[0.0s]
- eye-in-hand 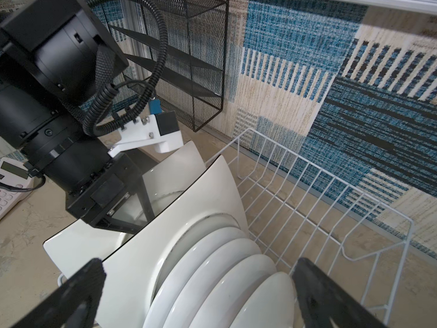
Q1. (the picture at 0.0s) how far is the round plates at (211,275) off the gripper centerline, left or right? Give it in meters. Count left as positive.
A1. -0.014

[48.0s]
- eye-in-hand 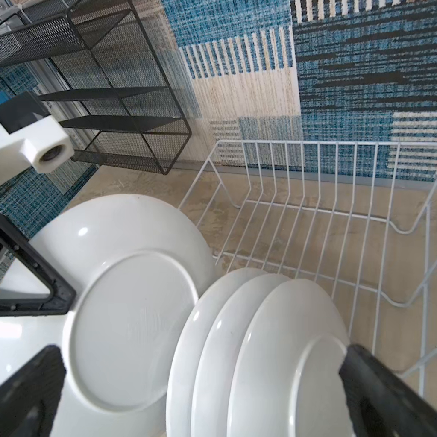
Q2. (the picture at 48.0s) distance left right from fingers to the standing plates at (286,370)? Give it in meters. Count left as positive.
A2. -0.067

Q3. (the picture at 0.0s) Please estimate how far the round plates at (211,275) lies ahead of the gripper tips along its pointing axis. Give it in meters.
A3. 0.076

